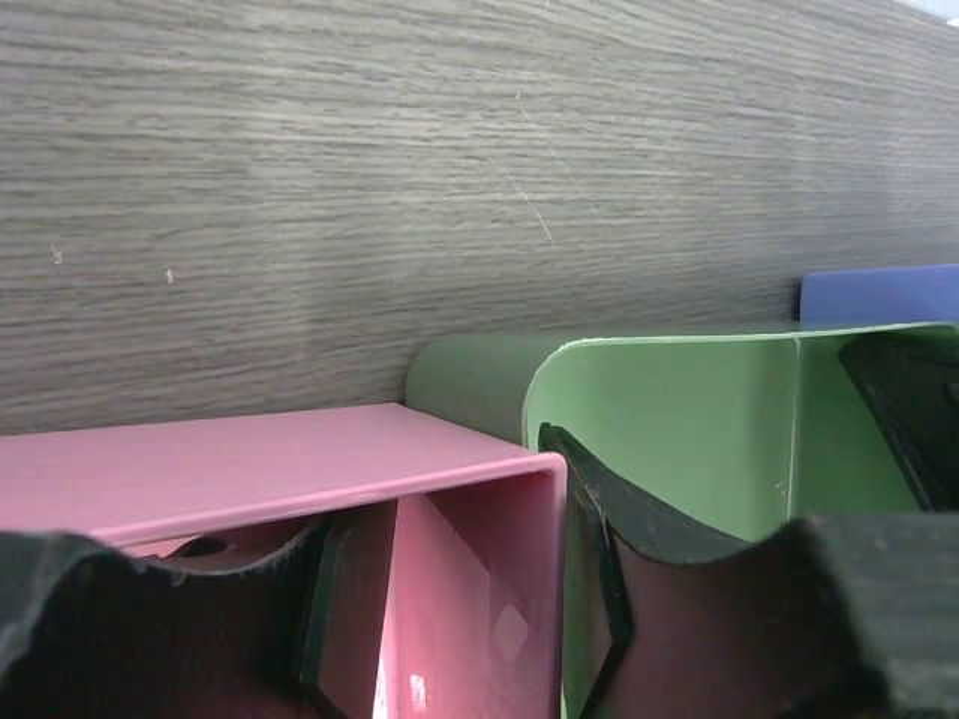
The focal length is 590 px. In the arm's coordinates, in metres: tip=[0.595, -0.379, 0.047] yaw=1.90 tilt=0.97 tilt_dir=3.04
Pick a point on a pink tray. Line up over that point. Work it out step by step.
Pink tray: at (471, 635)
Going straight down, the gripper lands at: (436, 426)
Offset right in the image ≈ -0.012 m, after correcting for the viewing angle (in raw pixels, the point is right of the landing spot)
Offset up in the image ≈ -0.039 m
Image right, in the arm's axes = (cos(yaw), sin(yaw)) = (cos(1.90), sin(1.90)) = (-0.323, 0.946)
Image up, in the arm's axes = (-sin(yaw), cos(yaw)) = (-0.946, -0.323)
Move = offset right × image right + offset up × image up = -0.012 × (-0.323, 0.946) + (-0.039) × (-0.946, -0.323) = (0.041, 0.001) m
Target = tip + move = (0.595, -0.379) + (0.041, 0.001) = (0.636, -0.378) m
Distance to move = √(0.041² + 0.001²) = 0.041 m
Already lined up (within 0.02 m)? 0.041 ≥ 0.02, so no
